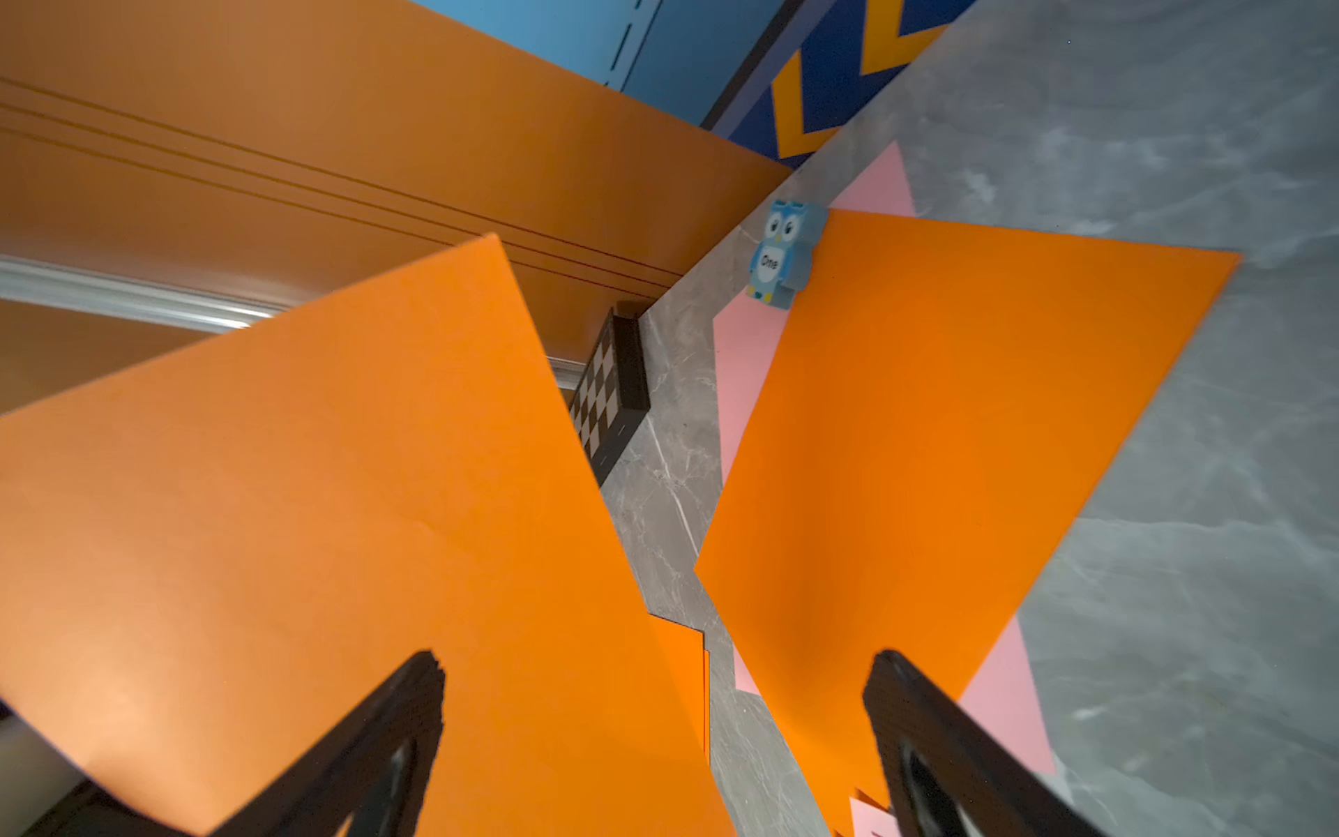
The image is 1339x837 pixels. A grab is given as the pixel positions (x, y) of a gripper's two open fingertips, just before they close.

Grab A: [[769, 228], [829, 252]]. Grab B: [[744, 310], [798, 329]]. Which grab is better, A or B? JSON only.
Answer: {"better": "A", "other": "slips"}

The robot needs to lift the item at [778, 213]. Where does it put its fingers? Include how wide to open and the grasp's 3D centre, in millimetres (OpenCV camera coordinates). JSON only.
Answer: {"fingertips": [[777, 322], [815, 192]], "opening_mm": 89, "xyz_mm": [105, -104, 348]}

